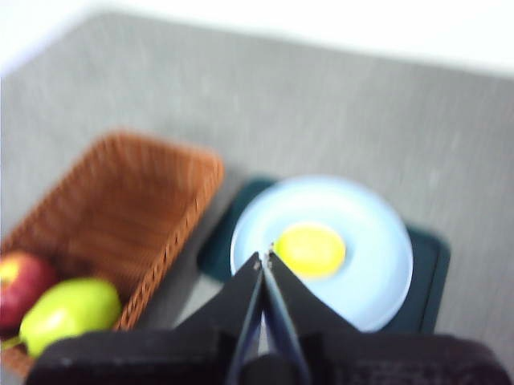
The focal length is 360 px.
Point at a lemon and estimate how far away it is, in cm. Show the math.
Location: (311, 249)
Edge pixels: (287, 227), (336, 271)
Size in pixels = √((336 - 287)² + (271 - 227)²) = 66 px
True size ≈ 6.8 cm
Distance = focal length × true size / size in pixels = 360 × 6.8 / 66 = 37.1 cm
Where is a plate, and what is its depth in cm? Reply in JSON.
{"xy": [377, 265], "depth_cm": 40.3}
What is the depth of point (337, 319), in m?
0.09
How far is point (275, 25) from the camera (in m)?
0.74
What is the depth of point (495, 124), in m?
0.54
